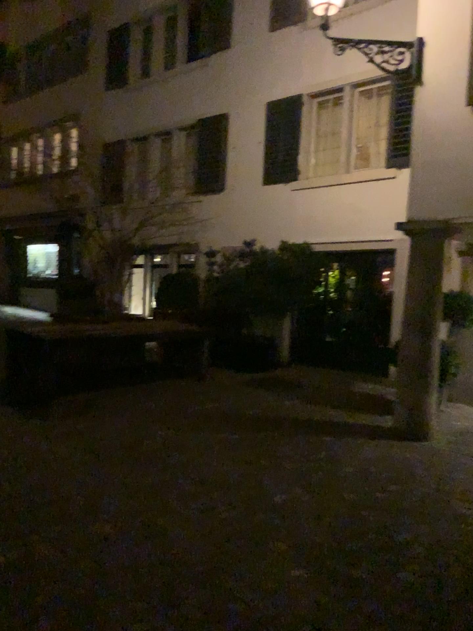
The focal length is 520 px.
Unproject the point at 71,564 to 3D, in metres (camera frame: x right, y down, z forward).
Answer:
(-0.83, 1.30, 2.63)

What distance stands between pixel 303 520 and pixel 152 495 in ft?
3.38

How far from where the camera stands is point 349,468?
4359 millimetres

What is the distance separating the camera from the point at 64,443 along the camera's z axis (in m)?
4.42

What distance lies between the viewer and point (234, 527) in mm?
3221

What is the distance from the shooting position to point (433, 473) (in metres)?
4.37

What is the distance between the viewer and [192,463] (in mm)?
4238

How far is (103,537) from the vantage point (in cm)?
293

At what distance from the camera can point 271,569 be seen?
278 cm

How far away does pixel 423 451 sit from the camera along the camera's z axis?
4980 millimetres

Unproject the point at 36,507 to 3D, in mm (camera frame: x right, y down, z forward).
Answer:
(-1226, 1229, 3211)

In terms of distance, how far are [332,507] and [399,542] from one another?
1.80ft

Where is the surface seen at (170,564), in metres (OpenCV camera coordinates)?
(-0.34, 1.34, 2.72)

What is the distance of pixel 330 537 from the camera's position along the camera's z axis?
3.16 meters
